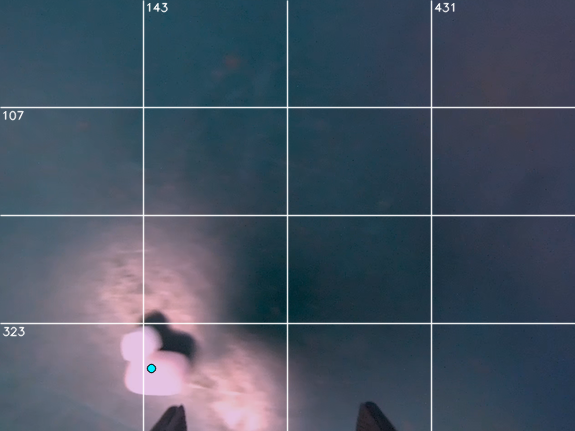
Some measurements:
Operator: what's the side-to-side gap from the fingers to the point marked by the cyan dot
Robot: 4.1 cm to the left
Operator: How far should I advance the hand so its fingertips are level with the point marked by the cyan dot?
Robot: 2.1 cm
